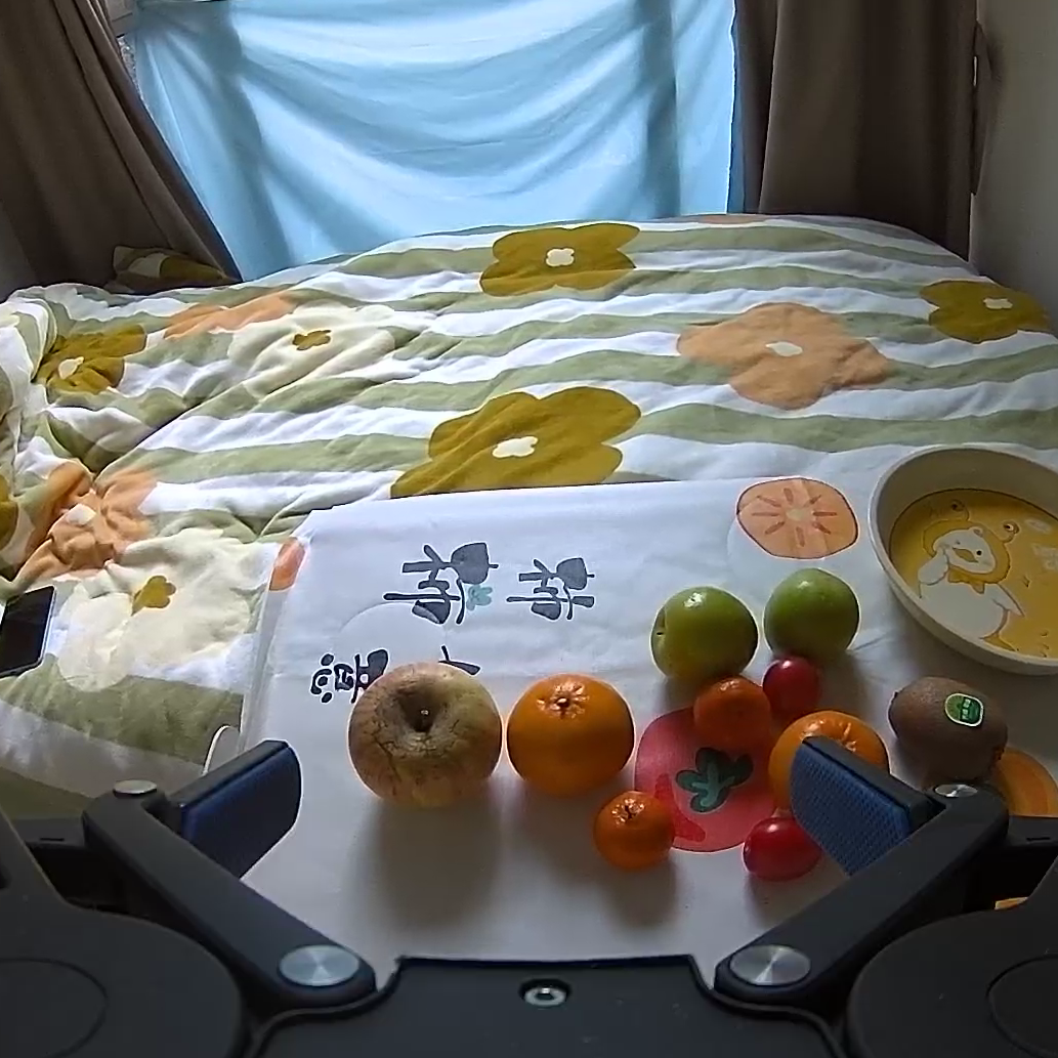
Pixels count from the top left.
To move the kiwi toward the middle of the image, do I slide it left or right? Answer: left
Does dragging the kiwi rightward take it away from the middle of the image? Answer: yes
